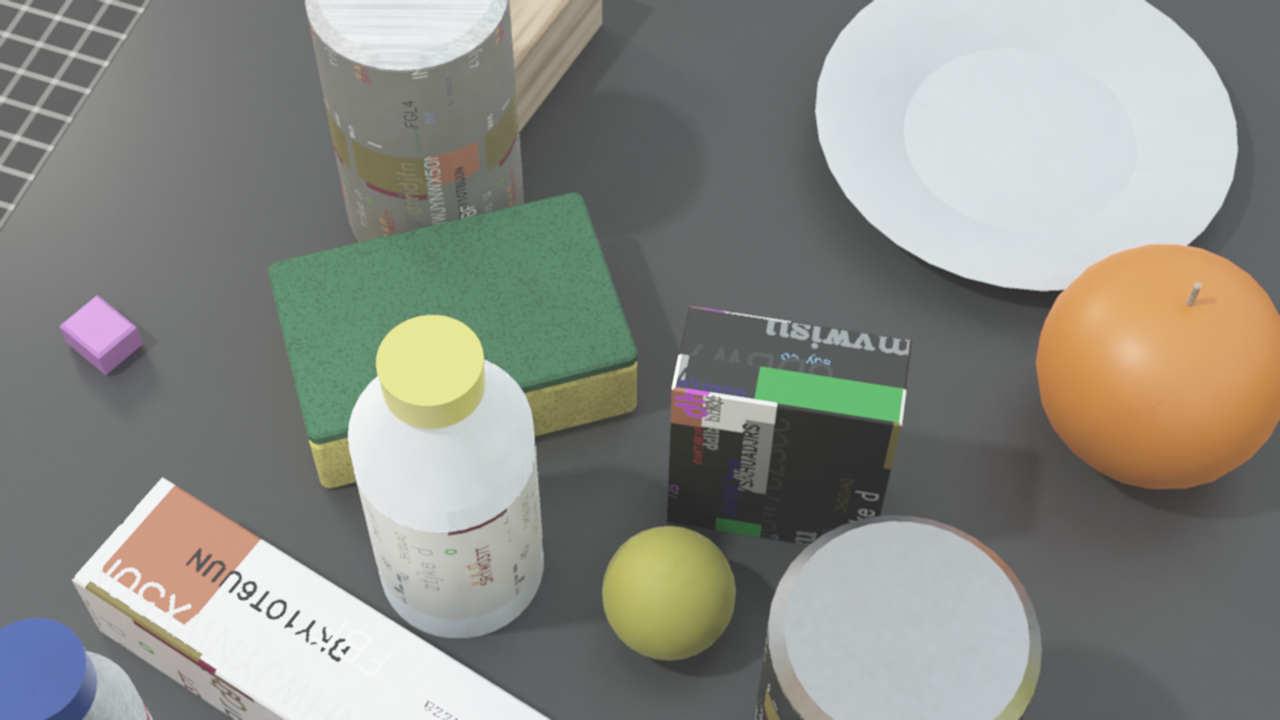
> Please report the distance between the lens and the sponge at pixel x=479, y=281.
0.677 m
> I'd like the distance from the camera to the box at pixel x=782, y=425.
0.601 m
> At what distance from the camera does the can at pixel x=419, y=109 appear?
0.639 m
